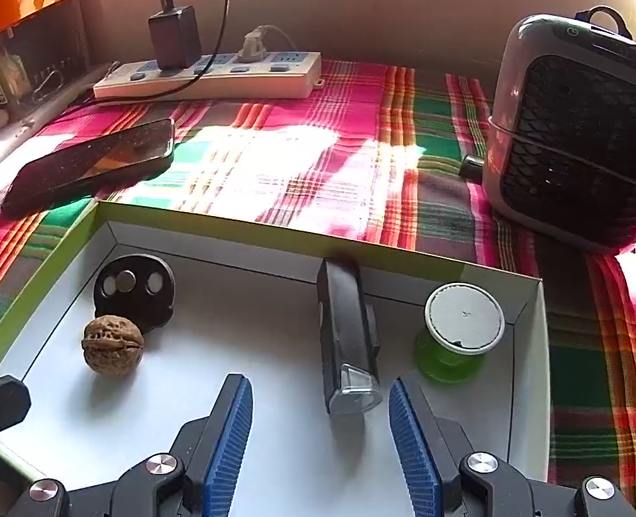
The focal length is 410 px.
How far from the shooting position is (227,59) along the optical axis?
398 millimetres

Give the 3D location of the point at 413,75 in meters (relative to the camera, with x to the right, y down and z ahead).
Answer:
(0.106, -0.205, 0.416)

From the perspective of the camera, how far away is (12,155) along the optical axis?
350mm

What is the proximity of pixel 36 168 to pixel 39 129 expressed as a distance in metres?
0.15

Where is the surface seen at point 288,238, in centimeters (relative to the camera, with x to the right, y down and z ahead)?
(-1.4, -1.0, 19.2)

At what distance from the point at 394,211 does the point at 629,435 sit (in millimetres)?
188

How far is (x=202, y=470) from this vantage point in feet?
0.24

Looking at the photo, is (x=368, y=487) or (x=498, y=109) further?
(x=498, y=109)

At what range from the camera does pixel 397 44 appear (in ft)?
1.49

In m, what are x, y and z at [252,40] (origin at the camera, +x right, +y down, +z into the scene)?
(-0.068, -0.227, 0.378)

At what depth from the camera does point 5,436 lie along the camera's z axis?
0.479 feet

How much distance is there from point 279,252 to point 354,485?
0.11 m

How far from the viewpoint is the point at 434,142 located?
1.027ft

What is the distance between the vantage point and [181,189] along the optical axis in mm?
272

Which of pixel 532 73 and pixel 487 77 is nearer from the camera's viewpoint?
pixel 532 73

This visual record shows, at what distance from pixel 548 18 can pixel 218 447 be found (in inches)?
9.36

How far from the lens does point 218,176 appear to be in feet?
0.92

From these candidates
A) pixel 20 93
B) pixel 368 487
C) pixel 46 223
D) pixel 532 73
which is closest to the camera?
pixel 368 487

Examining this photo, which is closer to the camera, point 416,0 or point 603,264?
point 603,264

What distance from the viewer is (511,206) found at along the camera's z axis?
22.5 cm

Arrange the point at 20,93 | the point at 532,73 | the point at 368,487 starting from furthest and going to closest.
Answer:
1. the point at 20,93
2. the point at 532,73
3. the point at 368,487

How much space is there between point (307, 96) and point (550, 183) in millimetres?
245

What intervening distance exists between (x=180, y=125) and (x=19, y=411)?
0.29 metres
